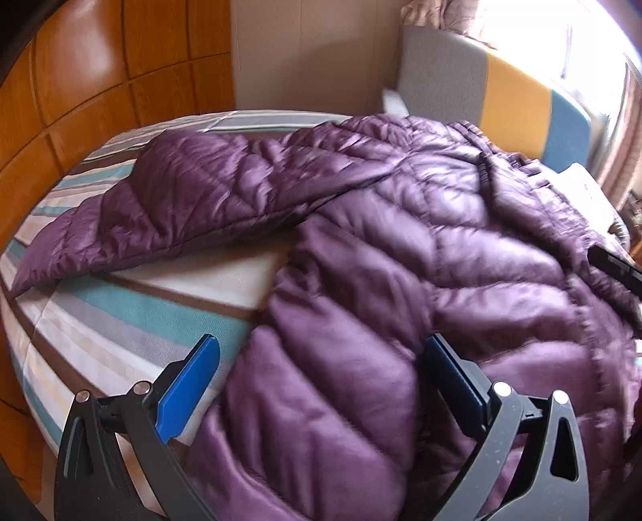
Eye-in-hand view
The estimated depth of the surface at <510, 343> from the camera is 91 millimetres.
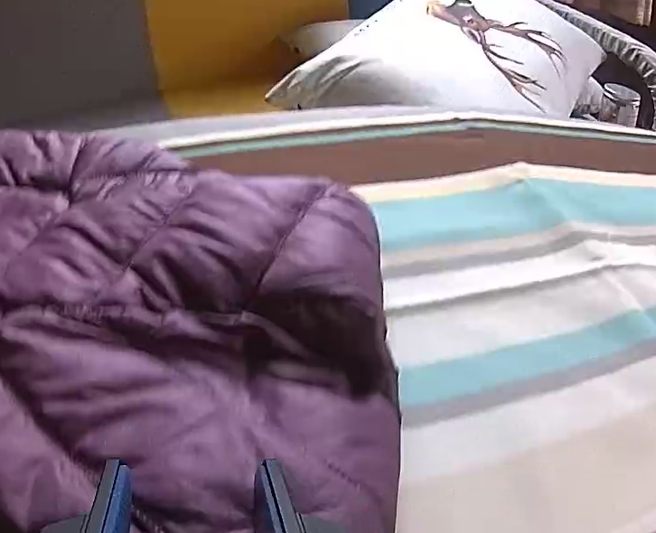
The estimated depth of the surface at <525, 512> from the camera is 157 millimetres.
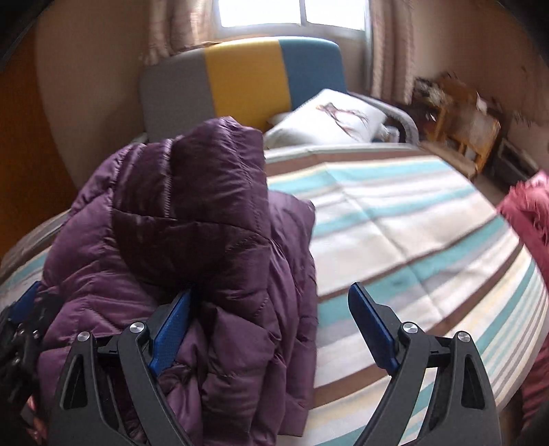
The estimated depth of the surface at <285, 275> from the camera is 121 millimetres.
